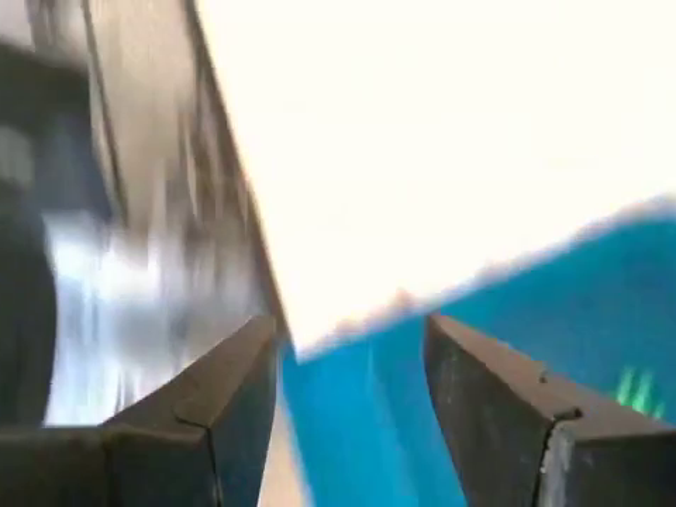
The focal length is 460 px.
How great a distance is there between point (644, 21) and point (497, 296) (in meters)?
0.135

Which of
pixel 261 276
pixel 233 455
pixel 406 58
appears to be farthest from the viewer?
pixel 261 276

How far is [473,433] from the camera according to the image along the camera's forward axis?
0.081m

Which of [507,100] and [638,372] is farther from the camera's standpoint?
[507,100]

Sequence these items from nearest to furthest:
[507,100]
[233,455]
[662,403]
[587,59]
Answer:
[233,455], [662,403], [587,59], [507,100]

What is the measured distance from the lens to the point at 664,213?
0.187 m

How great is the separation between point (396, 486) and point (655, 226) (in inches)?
7.10

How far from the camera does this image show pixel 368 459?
0.818 ft

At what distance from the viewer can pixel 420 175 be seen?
263 millimetres

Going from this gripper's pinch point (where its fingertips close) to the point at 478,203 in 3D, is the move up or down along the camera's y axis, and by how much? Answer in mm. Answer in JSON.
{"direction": "up", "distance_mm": 44}

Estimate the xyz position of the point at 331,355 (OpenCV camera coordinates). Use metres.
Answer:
(-0.004, 0.054, 0.242)

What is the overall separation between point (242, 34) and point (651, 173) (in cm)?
30.9

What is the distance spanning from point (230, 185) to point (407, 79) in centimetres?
16.5

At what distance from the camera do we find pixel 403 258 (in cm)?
26.5

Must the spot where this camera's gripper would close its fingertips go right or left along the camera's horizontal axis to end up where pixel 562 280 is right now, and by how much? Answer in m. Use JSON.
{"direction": "right", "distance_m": 0.097}

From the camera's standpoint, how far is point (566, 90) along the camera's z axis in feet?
0.722

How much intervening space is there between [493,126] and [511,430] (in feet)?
0.662

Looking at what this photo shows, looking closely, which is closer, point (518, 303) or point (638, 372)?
point (638, 372)

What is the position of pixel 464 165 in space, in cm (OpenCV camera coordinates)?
(6.7, -4.7, 24.8)

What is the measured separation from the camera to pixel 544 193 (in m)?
0.222

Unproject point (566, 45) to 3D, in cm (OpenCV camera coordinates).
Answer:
(10.9, -9.9, 22.2)

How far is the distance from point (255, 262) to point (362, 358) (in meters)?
0.121

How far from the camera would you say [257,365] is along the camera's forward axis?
77mm

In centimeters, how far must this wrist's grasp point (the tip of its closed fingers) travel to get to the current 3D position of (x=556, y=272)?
13.8

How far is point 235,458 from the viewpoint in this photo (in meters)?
0.068

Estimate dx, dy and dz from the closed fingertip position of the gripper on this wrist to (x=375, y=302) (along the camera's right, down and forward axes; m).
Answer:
(0.017, 0.010, 0.164)

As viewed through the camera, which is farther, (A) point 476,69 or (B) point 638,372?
(A) point 476,69
